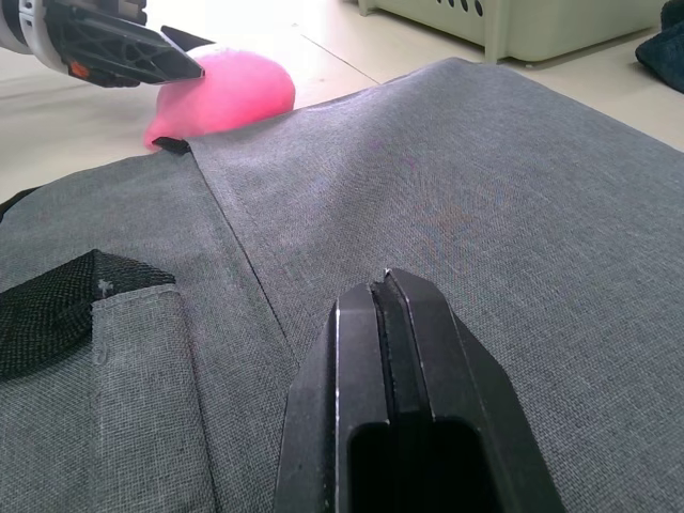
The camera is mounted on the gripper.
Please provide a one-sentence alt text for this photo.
A black gripper points over a spread of grey fabric on a pale floor, with a pink object and another robotic gripper in the background.

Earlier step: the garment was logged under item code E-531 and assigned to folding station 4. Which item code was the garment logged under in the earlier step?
The garment was logged under item code E-531.

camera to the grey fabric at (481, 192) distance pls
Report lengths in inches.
The depth of the grey fabric at (481, 192) is 6.3 in.

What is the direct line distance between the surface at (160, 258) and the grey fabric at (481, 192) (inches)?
The estimated distance from the grey fabric at (481, 192) to the surface at (160, 258) is 4.8 in.

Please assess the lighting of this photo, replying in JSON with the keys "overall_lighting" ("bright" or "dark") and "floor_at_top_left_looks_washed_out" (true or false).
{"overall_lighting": "bright", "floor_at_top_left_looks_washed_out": true}

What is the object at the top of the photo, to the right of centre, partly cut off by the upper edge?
It is a pale green plastic container with holes in its side.

